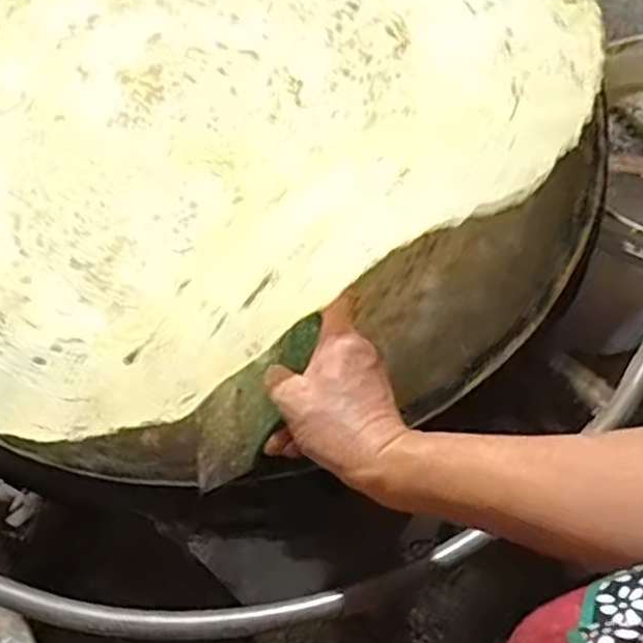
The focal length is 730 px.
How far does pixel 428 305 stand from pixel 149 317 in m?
0.205

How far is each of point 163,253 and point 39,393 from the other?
14.4cm

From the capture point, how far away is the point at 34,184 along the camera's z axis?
0.626 meters

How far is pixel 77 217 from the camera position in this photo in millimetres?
609

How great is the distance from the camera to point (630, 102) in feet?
3.131

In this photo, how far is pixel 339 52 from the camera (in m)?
0.657

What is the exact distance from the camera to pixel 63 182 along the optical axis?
624 millimetres

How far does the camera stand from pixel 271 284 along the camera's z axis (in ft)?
1.577

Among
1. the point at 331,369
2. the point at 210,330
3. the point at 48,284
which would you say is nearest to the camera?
the point at 331,369

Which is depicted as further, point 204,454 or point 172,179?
point 172,179

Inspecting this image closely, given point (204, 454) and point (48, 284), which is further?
point (48, 284)

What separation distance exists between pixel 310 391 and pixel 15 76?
44.1cm

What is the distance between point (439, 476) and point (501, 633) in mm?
1004

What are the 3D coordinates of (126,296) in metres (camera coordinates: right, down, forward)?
(-0.150, -0.016, 0.571)

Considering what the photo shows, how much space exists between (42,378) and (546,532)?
0.370 metres

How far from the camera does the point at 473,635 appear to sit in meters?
1.236

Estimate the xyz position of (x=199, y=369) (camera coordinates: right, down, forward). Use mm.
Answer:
(-79, 34, 474)

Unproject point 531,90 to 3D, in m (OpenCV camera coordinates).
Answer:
(0.154, -0.165, 0.565)

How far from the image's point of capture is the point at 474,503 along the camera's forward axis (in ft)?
1.249

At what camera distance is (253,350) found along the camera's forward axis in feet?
1.478

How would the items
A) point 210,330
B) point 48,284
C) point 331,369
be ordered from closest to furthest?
point 331,369 → point 210,330 → point 48,284

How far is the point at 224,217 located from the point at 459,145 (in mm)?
189
